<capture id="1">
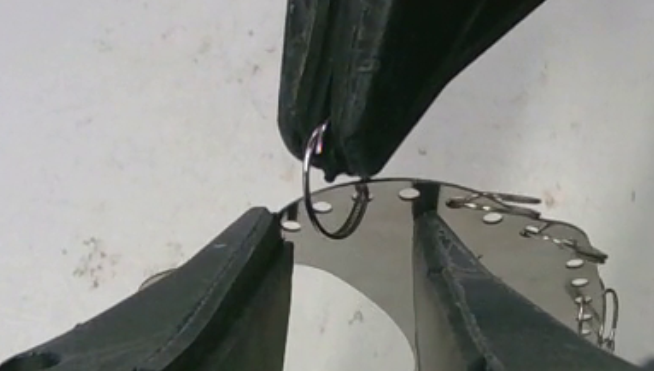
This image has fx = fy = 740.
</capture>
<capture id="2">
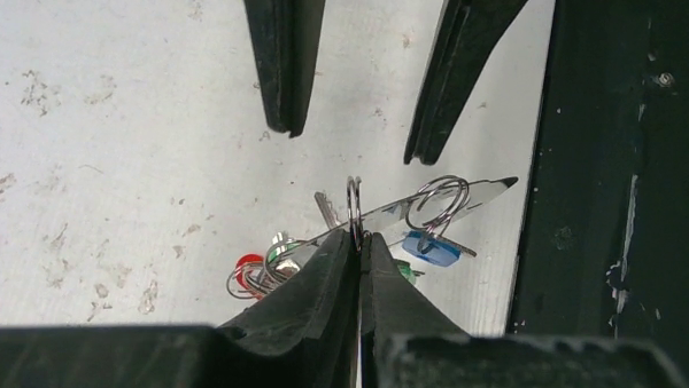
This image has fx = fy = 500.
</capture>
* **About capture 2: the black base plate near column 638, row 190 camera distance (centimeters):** 31.1
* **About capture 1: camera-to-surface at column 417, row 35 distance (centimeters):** 12.4
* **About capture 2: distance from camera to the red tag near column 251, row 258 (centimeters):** 32.7
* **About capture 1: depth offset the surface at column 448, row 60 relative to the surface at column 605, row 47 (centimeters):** -30.9
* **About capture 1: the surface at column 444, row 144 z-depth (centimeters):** 43.0
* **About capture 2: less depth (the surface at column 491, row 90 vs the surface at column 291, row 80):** surface at column 291, row 80
